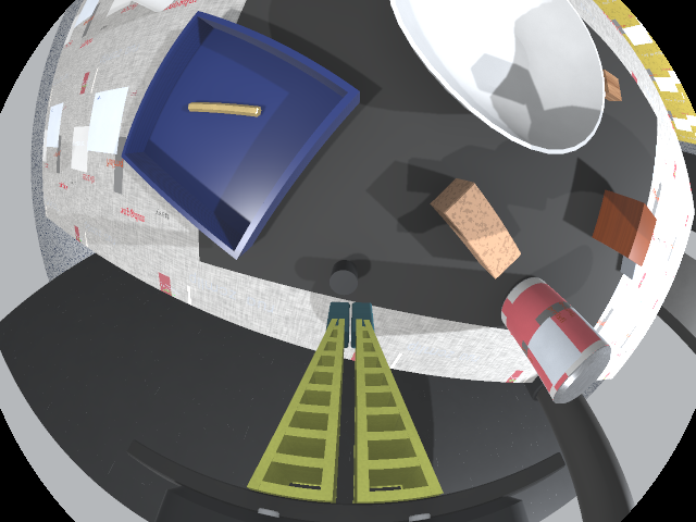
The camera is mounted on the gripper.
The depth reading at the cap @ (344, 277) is 18.5 centimetres.
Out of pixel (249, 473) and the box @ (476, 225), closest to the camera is the box @ (476, 225).
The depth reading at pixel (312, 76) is 13.5 centimetres.
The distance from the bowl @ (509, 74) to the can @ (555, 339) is 22.1 centimetres.
